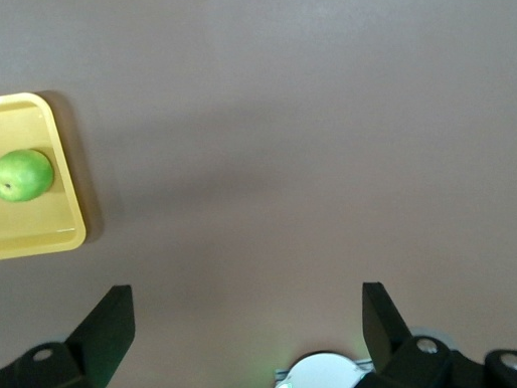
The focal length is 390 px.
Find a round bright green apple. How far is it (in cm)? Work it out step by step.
Location: (22, 175)
Edges: (22, 150), (22, 200)
Apparent size = 200 - 150 = 50 px
Physical size ≈ 7.6 cm
Depth = focal length · physical size / apparent size = 390 · 7.6 / 50 = 59.3 cm
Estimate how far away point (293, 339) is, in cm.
71.8
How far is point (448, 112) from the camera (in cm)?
60.8
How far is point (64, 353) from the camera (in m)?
0.105
